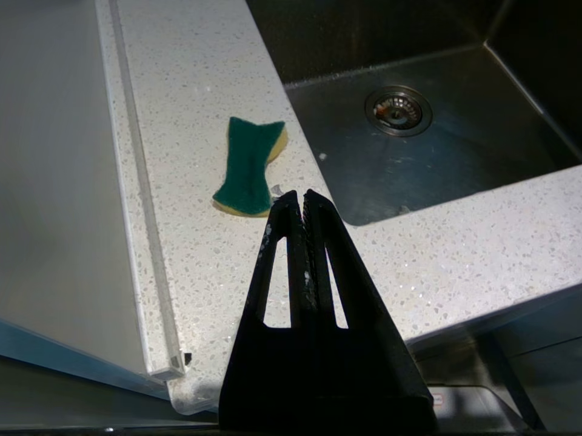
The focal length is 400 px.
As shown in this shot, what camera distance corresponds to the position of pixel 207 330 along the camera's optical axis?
0.901ft

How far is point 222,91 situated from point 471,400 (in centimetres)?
81.2

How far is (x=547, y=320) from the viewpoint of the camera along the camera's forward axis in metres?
0.851

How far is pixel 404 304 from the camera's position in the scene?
298 mm

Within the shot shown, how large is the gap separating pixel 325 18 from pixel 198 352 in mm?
536

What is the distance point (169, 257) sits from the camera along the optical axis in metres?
0.296

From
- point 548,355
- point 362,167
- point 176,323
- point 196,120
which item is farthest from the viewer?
point 548,355

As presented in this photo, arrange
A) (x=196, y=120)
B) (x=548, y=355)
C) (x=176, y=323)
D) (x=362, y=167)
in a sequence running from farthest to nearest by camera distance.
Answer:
(x=548, y=355), (x=362, y=167), (x=196, y=120), (x=176, y=323)

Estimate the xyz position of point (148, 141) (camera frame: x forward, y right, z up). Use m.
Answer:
(0.343, -0.126, 0.068)

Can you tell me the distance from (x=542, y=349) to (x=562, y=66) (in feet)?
1.947

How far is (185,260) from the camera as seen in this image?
0.296 meters

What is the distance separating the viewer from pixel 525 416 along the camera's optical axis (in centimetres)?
98.6

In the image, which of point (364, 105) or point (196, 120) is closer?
point (196, 120)

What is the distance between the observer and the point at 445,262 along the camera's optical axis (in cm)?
31.8

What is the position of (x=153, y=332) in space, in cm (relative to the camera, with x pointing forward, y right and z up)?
(25.2, -9.1, -7.5)

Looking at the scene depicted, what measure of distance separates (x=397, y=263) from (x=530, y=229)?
123 mm

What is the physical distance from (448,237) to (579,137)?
48.1 cm

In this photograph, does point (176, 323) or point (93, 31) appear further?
point (93, 31)

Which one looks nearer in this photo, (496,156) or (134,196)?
(134,196)

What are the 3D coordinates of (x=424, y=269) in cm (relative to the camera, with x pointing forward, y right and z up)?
(31.3, 10.2, -4.0)

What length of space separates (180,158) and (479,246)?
0.259 metres

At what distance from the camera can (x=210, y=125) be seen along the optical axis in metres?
0.352

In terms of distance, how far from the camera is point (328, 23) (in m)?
0.620
